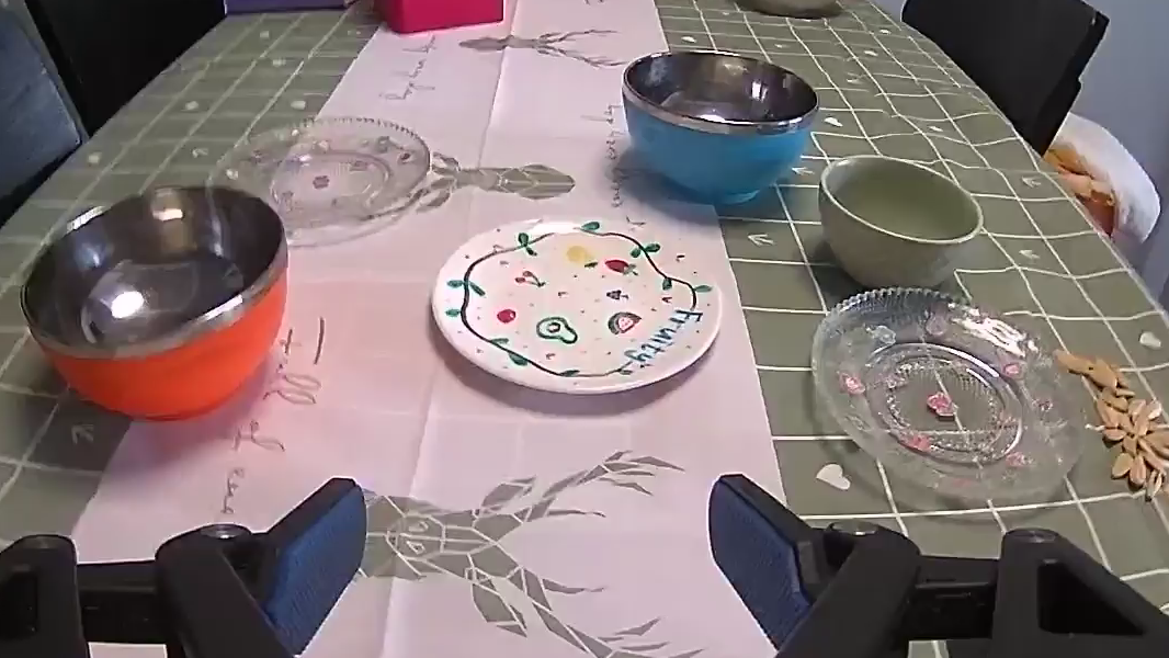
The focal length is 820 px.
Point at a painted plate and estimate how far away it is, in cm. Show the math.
Location: (553, 305)
Endpoints: (432, 306), (721, 306)
Size in pixels = 721 - 432 = 289 px
True size ≈ 14.7 cm
Distance from the camera = focal length × true size / size in pixels = 820 × 14.7 / 289 = 41.7 cm
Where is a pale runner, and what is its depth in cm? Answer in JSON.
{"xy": [534, 573], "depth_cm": 29.6}
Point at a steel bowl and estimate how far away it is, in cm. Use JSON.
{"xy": [157, 301], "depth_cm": 36.6}
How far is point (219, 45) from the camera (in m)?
0.780
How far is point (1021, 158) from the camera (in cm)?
58.7
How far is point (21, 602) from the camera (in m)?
0.077
